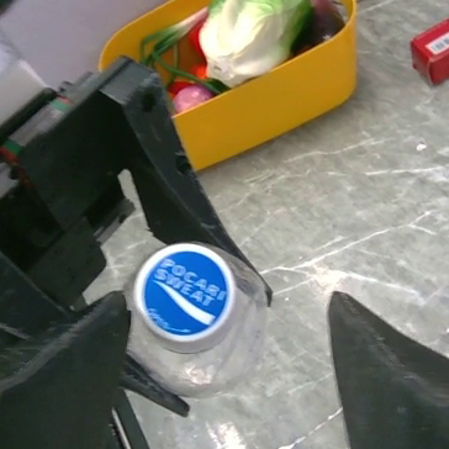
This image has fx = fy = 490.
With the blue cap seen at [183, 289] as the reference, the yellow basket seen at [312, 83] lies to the right in the picture.
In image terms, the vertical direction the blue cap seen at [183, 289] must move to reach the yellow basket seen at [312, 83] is up.
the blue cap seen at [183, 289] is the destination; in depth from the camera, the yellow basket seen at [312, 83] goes closer
